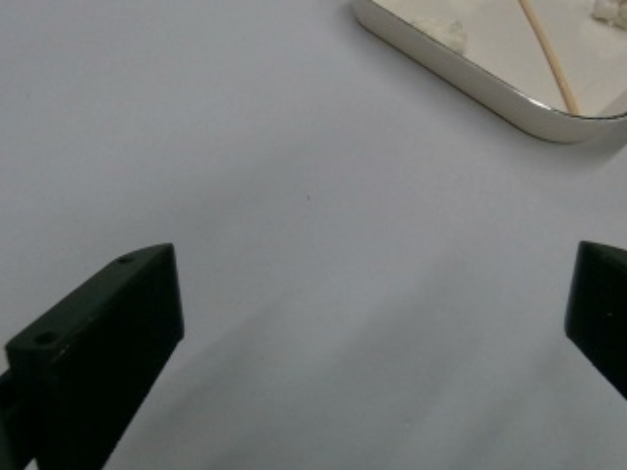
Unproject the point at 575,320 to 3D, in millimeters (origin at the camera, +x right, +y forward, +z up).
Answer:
(57, 90, -19)

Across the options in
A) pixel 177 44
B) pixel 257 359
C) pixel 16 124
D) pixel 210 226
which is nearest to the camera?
pixel 257 359

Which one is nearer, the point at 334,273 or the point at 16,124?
the point at 334,273

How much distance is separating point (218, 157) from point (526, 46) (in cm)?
16.2

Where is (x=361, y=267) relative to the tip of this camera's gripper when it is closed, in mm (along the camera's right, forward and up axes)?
(2, 23, -3)

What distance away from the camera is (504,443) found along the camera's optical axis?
0.108 metres

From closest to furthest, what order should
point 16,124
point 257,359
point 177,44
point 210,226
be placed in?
point 257,359
point 210,226
point 16,124
point 177,44

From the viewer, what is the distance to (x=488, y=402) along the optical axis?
11.4 cm

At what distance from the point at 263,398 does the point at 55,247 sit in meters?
0.083

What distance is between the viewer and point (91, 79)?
18.5 centimetres

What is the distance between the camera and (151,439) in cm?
10.7

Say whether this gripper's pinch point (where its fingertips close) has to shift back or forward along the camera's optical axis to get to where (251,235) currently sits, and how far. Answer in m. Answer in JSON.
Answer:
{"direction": "forward", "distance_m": 0.029}

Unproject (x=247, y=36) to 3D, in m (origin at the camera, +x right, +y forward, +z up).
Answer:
(-0.032, 0.206, 0.096)

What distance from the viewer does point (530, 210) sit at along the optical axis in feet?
0.496

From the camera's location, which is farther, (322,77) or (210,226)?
(322,77)

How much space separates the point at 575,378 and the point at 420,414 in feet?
0.154

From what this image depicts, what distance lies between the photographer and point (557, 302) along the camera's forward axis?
13.1 cm

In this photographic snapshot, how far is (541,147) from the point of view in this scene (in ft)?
0.556

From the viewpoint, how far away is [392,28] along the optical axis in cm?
19.1

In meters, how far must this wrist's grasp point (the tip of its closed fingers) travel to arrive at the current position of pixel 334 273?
0.024

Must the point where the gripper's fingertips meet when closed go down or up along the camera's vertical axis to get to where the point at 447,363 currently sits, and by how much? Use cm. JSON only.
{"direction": "down", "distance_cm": 2.9}

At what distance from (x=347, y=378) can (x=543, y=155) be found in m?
0.120

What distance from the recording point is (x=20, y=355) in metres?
0.057

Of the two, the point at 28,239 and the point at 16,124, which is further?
the point at 16,124

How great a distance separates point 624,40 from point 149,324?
0.260 metres

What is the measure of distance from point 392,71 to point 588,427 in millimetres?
157

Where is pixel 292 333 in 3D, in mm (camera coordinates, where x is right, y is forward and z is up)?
(-6, 124, -29)
